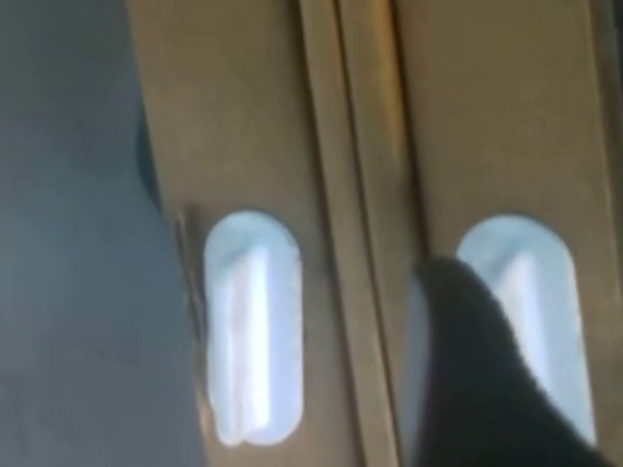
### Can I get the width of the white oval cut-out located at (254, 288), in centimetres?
1.5

